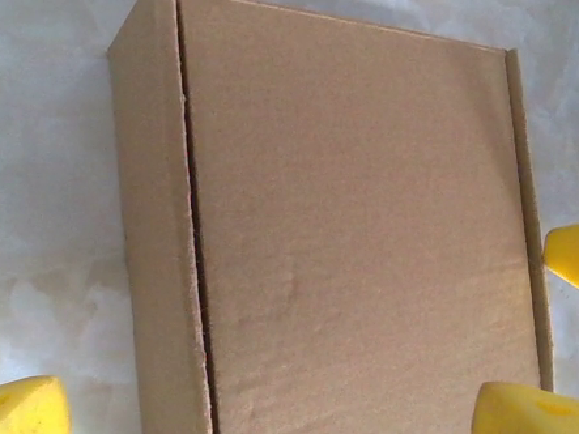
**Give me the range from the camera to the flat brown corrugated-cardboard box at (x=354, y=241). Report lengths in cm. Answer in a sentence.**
The distance from the camera to the flat brown corrugated-cardboard box at (x=354, y=241) is 15.6 centimeters.

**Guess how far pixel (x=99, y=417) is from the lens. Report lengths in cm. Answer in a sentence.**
The z-distance from the camera to pixel (x=99, y=417) is 15.7 centimeters.

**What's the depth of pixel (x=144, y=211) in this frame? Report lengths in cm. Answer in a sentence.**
The distance between the lens and pixel (x=144, y=211) is 14.6 centimeters.

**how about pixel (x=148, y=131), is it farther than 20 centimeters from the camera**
No.

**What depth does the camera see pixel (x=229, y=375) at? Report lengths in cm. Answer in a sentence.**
The camera sees pixel (x=229, y=375) at a depth of 12.8 centimeters.

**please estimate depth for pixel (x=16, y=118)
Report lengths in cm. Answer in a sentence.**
Pixel (x=16, y=118) lies at roughly 14.9 centimeters from the camera.

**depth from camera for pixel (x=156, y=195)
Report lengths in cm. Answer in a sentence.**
Pixel (x=156, y=195) lies at roughly 13.6 centimeters from the camera.

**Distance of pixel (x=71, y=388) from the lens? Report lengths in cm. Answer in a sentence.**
The distance between the lens and pixel (x=71, y=388) is 15.3 centimeters.

